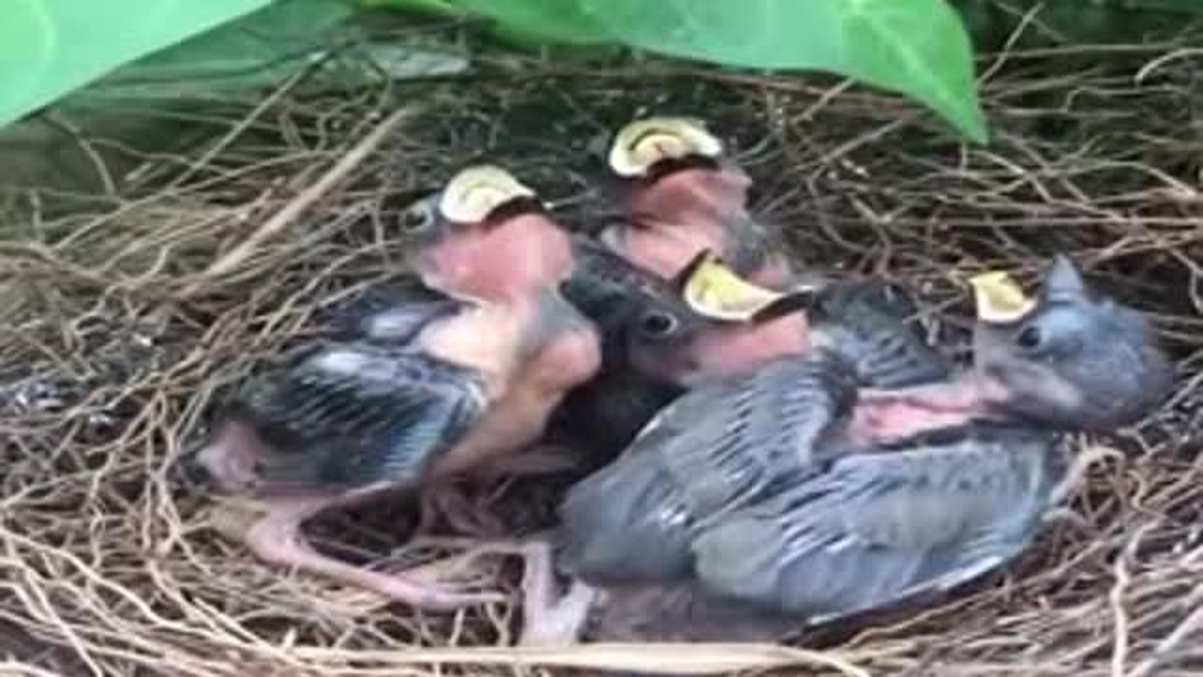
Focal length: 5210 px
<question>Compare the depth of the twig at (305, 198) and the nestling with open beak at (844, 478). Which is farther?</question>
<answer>The twig is deeper.</answer>
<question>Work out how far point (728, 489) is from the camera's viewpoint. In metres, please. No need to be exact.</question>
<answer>Close to 0.56 metres.</answer>
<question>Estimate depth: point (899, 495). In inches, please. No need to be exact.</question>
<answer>Around 22 inches.</answer>
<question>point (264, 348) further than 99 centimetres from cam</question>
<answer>Nope</answer>
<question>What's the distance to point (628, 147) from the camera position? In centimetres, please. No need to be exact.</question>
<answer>Point (628, 147) sits about 61 centimetres away.</answer>
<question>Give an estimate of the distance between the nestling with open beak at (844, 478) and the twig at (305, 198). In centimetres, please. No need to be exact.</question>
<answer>My estimate is 12 centimetres.</answer>
